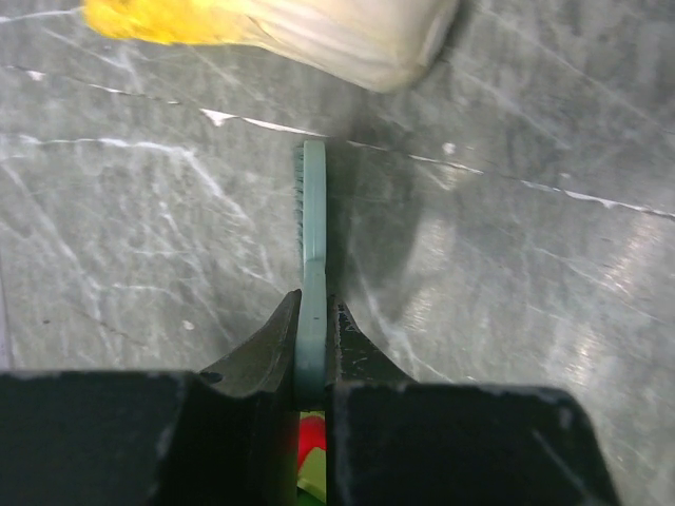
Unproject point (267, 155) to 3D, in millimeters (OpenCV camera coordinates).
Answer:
(-47, -68, 280)

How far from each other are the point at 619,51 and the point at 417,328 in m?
0.18

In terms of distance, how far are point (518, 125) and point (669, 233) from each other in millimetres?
89

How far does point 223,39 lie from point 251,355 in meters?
0.19

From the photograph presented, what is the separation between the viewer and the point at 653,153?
19.3 cm

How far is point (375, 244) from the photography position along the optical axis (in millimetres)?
264

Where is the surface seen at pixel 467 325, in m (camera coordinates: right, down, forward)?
(0.081, 0.043, 0.254)

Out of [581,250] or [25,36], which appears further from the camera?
[25,36]

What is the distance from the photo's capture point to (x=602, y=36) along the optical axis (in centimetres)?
19.0

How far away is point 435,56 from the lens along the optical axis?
0.706 feet

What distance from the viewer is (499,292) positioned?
0.789ft

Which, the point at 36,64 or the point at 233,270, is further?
the point at 36,64

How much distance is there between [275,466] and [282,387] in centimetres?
1.4

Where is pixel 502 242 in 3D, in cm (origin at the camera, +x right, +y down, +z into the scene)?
(9.4, -0.7, 23.2)

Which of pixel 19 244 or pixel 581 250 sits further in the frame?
pixel 19 244

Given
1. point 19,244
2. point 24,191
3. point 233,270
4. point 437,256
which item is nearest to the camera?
point 437,256

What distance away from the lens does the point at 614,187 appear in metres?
0.20

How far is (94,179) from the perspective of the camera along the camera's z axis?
358mm

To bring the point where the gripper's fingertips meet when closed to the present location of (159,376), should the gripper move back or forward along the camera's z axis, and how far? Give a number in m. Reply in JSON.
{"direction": "back", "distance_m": 0.113}

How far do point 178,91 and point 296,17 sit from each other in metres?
0.15

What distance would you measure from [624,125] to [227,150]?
9.32 inches

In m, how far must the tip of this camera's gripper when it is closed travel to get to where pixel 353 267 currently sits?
0.13

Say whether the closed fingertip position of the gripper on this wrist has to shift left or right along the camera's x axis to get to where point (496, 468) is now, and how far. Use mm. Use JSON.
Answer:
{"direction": "right", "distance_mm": 18}

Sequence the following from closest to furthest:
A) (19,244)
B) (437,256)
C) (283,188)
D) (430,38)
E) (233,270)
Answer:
(430,38), (437,256), (283,188), (233,270), (19,244)

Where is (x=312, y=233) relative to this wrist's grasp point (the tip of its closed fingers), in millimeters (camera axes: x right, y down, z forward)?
(-4, -27, 18)

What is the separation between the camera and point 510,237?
9.05 inches

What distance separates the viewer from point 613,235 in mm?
209
